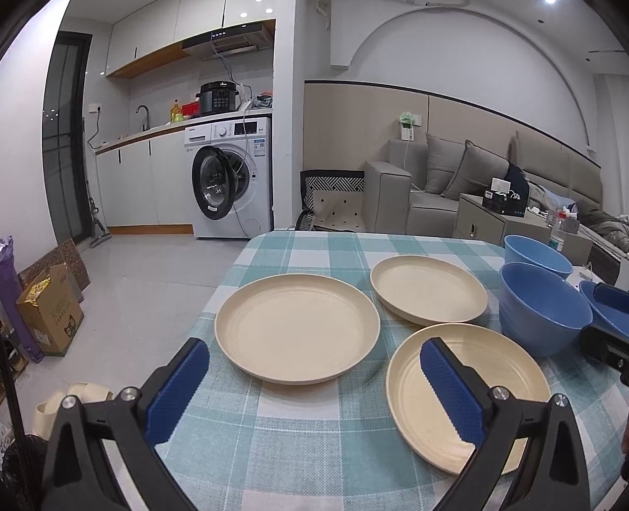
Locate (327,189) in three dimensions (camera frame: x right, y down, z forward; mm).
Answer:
(114, -562, 2106)

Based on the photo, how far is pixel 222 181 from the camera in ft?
4.92

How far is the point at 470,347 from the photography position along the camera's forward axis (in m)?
0.25

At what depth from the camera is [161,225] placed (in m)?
1.86

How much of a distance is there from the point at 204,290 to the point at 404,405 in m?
1.20

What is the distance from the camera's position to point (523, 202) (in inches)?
29.71

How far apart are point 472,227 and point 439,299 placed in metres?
0.80

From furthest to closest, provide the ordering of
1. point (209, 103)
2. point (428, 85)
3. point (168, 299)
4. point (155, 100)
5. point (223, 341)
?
point (155, 100)
point (428, 85)
point (209, 103)
point (168, 299)
point (223, 341)

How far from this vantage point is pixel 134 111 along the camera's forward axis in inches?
73.27

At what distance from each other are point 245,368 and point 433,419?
188mm

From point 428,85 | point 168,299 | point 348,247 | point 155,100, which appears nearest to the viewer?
point 348,247

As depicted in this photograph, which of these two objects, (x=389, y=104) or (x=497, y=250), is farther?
(x=389, y=104)

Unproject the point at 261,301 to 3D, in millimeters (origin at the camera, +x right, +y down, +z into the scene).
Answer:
(-76, 65, 352)

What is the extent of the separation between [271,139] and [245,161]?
22.0 cm

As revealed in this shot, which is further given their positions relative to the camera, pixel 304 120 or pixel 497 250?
pixel 304 120

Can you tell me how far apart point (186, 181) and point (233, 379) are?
1.69 meters

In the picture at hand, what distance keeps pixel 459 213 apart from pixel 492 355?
3.568ft

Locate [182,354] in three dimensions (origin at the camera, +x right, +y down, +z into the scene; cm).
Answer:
(-5.4, 4.0, 8.7)

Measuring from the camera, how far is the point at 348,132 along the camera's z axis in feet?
6.20

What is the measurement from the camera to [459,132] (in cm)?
175.8

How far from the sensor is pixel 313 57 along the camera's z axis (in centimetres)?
164.9

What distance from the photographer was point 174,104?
69.34 inches

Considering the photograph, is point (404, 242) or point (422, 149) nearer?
point (404, 242)
